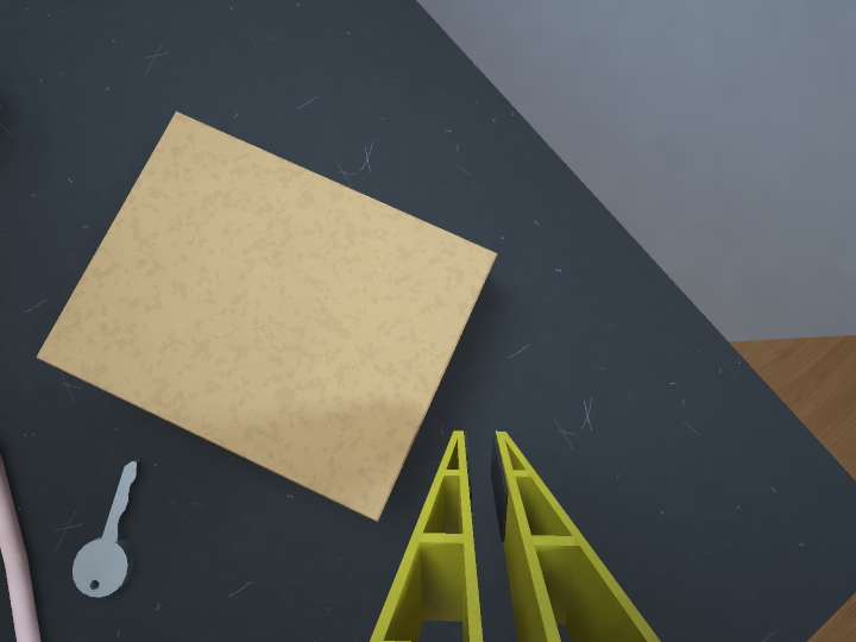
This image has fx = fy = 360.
If the jaws kept going straight ahead, would they pass within 5 centimeters of the box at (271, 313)? Answer: no
tcp to the key along the approach axis, how far Answer: Projected onto the approach axis, the distance from the fingertips to the key comes to 1.6 centimeters.
Give me the fingertip distance to point (161, 430). Answer: Measured from the fingertips, point (161, 430) is 14.9 centimeters away.
Alignment to the key, two components please: lateral and vertical. Answer: To face the key head-on, the hand should translate 15.6 centimeters to the left and 7.1 centimeters down.
